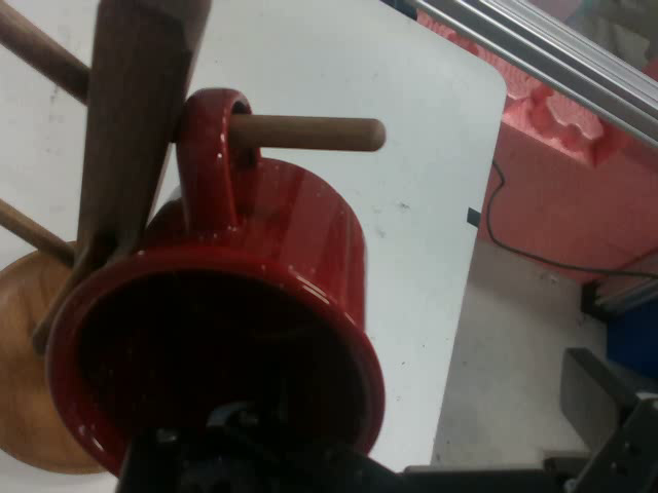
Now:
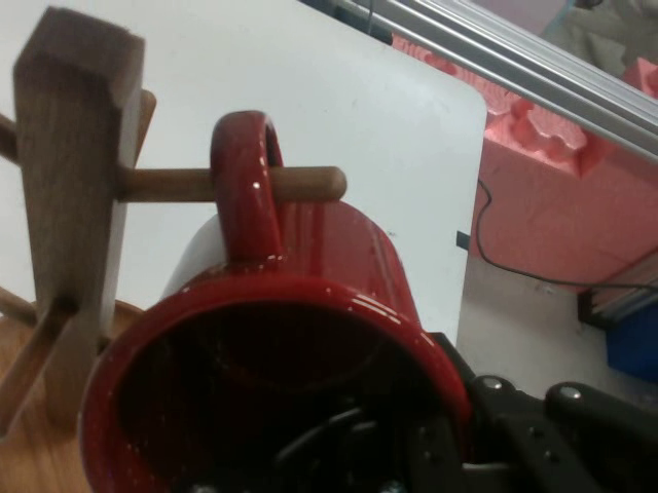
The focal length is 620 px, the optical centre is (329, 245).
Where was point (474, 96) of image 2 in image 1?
[495, 77]
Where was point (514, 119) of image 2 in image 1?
[533, 105]
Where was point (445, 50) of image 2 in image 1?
[469, 31]
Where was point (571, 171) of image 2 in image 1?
[585, 160]
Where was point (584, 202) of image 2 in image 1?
[596, 193]
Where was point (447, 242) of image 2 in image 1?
[458, 218]
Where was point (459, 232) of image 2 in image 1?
[470, 209]
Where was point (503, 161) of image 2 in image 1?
[518, 146]
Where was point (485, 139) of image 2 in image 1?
[502, 122]
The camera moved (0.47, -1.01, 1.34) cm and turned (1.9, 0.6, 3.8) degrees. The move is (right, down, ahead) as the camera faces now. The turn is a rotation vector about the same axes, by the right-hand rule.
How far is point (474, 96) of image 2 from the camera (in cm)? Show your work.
In image 1: (495, 77)
Lens distortion: small
Corrected for the turn = (495, 77) rotated by (-1.9, -0.6, -3.8) degrees = (476, 89)
Shift in y = 89 - 96 = -7 px, too small to triangulate
Depth by eye ≈ 68.9 cm
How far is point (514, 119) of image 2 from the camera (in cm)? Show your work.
In image 1: (533, 105)
Lens distortion: small
Corrected for the turn = (533, 105) rotated by (-1.9, -0.6, -3.8) degrees = (515, 114)
Shift in y = 114 - 119 = -5 px, too small to triangulate
Depth by eye ≈ 108.2 cm
